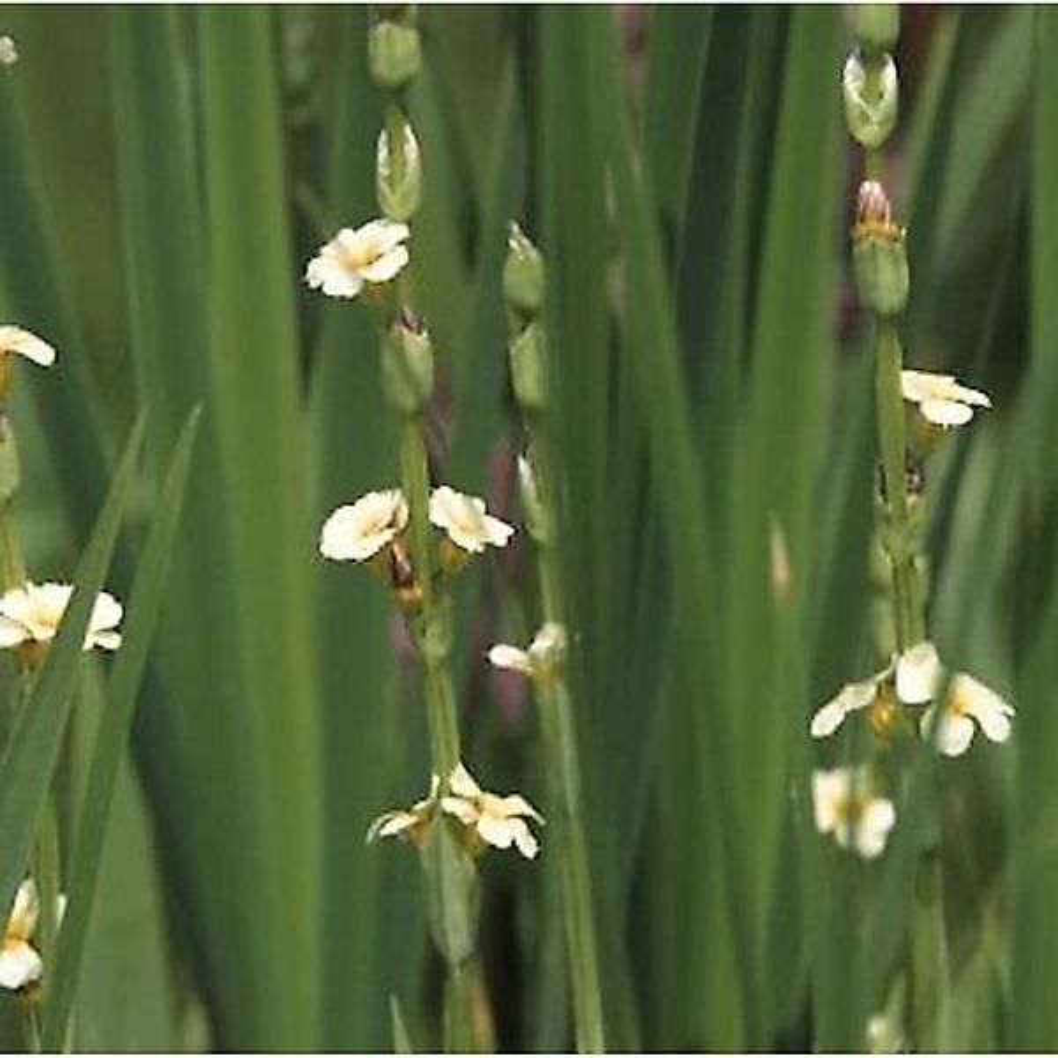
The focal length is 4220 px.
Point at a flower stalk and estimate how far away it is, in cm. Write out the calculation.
Position in the image: (551, 648)
Edge pixels: (515, 224), (586, 1050)
Span in the image = √((586 − 515)² + (1050 − 224)²) = 829 px
Actual span ≈ 15.1 cm
Depth = focal length × actual span / span in the image = 4220 × 15.1 / 829 = 76.9 cm
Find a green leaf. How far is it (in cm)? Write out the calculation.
Position in the image: (117, 739)
Edge pixels: (48, 1046), (196, 411)
Span in the image = √((196 − 48)² + (1046 − 411)²) = 652 px
Actual span ≈ 11.4 cm
Depth = focal length × actual span / span in the image = 4220 × 11.4 / 652 = 73.8 cm
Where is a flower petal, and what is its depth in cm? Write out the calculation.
Position in the image: (917, 674)
Edge pixels: (910, 704), (926, 640)
Span in the image = √((926 − 910)² + (704 − 640)²) = 66 px
Actual span ≈ 1.1 cm
Depth = focal length × actual span / span in the image = 4220 × 1.1 / 66 = 70.3 cm
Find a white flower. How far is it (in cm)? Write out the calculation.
Position in the image: (956, 702)
Edge pixels: (900, 660), (1004, 741)
Span in the image = √((1004 − 900)² + (741 − 660)²) = 132 px
Actual span ≈ 2.4 cm
Depth = focal length × actual span / span in the image = 4220 × 2.4 / 132 = 76.7 cm
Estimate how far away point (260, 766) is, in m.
0.888
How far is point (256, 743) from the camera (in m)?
0.887
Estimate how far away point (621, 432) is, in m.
0.879
